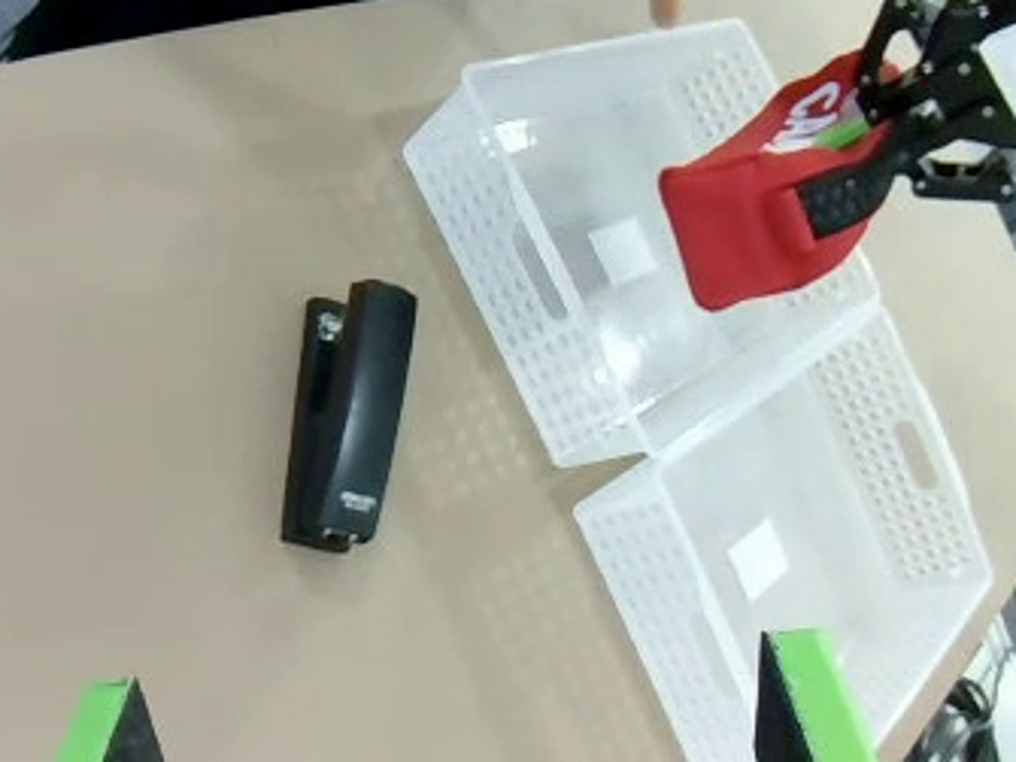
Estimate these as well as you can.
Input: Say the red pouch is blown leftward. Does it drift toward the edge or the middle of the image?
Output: the middle
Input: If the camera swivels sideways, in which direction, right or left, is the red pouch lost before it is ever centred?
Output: left
